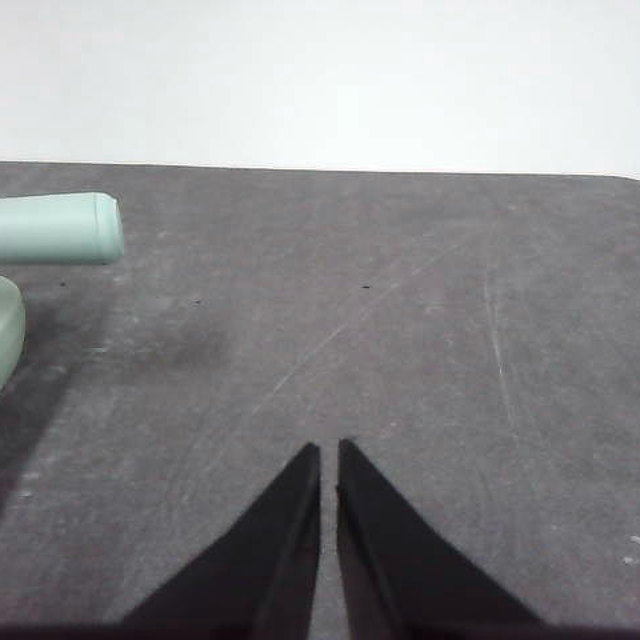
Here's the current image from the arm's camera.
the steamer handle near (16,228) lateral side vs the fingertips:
Left.
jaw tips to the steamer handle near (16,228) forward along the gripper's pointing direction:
14.6 centimetres.
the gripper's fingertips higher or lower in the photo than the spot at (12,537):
Higher.
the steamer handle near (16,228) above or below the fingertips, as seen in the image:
Above.
